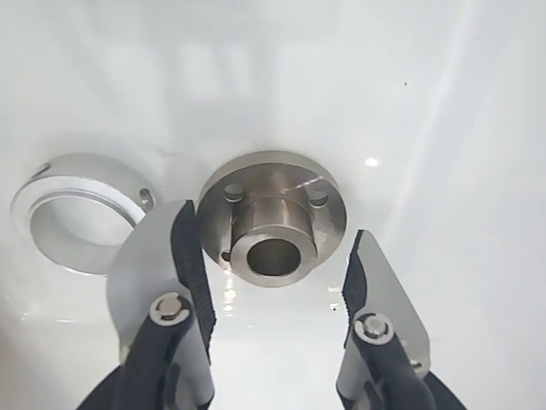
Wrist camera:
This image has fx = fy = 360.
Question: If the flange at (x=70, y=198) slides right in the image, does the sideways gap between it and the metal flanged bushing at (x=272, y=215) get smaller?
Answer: Yes.

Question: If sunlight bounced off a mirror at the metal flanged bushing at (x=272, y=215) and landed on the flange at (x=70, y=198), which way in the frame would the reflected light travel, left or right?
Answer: Left.

